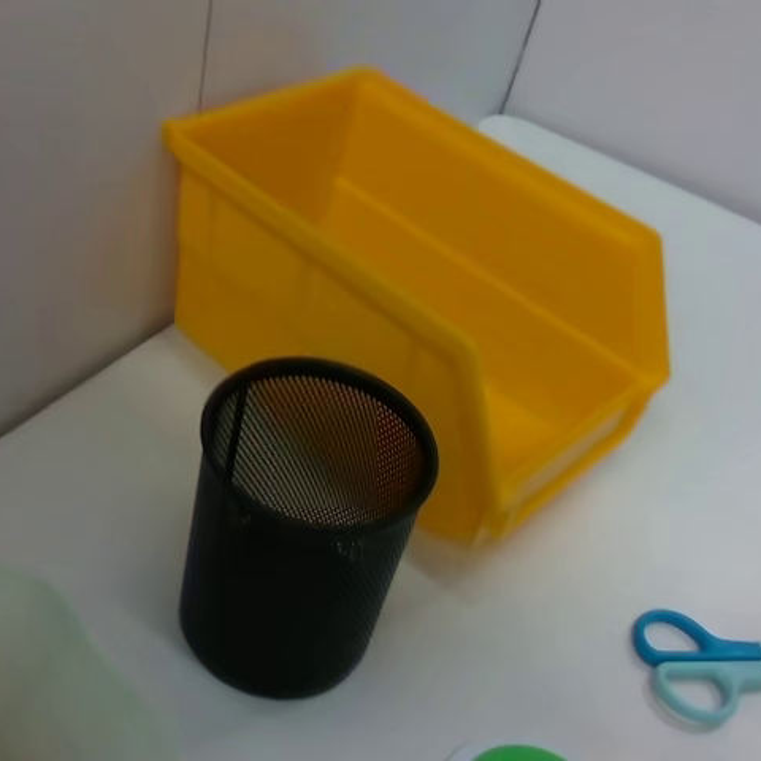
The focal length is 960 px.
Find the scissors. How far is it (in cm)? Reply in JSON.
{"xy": [704, 663], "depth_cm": 40.8}
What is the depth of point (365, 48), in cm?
55.7
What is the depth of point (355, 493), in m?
0.389
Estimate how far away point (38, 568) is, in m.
0.400
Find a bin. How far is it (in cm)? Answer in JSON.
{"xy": [403, 303], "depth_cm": 37.5}
